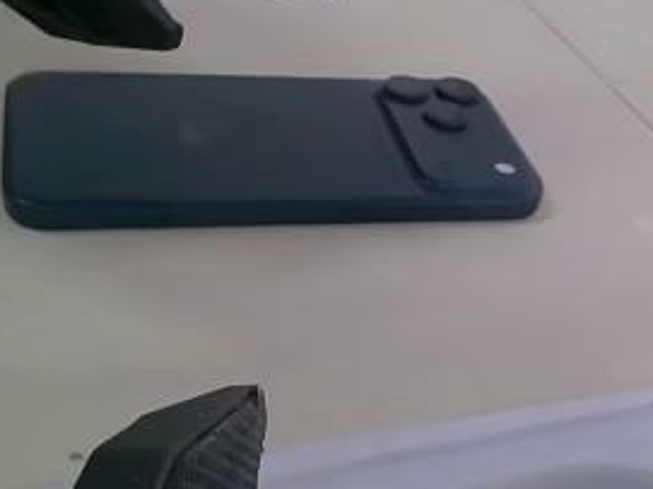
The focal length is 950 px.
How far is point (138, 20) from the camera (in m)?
0.203
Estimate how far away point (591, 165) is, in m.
0.346
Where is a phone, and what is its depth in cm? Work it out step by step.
Position in the image: (434, 143)
Opposite edges: (3, 151), (521, 151)
Span in pixels = 521 − 3 = 518 px
Physical span ≈ 16.2 cm
Depth = focal length × physical span ÷ span in pixels = 950 × 16.2 ÷ 518 = 29.7 cm
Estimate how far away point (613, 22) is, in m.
0.446
